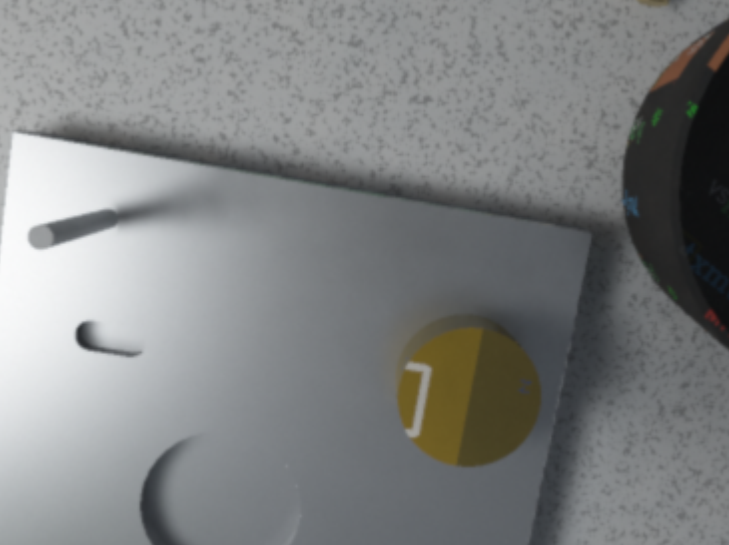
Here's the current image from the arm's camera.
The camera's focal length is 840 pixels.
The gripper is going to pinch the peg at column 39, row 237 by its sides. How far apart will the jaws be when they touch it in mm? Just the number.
5

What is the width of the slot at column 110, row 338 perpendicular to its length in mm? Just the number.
8

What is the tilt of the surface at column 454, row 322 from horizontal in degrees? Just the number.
86

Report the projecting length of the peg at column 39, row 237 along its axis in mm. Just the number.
43

